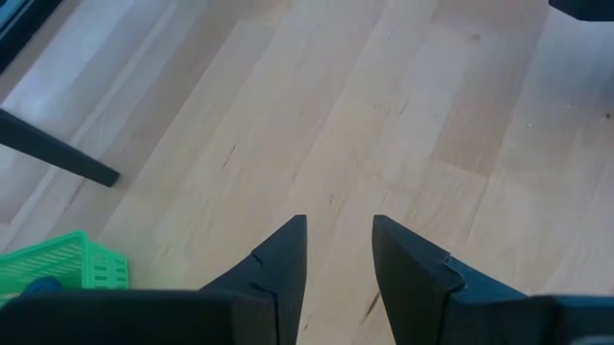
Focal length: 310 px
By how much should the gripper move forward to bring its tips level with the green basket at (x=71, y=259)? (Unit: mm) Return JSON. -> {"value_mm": 103}
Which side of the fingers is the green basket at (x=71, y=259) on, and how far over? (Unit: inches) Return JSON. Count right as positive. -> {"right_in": -8}
